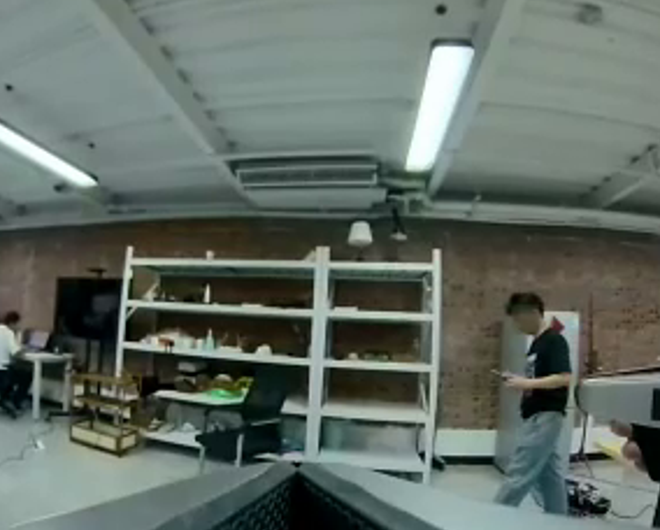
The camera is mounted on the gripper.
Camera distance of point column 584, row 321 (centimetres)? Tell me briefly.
Approximately 334 centimeters.
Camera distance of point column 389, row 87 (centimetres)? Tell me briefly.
Approximately 229 centimeters.
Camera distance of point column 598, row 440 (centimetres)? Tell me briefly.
Approximately 285 centimeters.
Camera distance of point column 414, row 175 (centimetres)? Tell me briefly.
Approximately 336 centimeters.
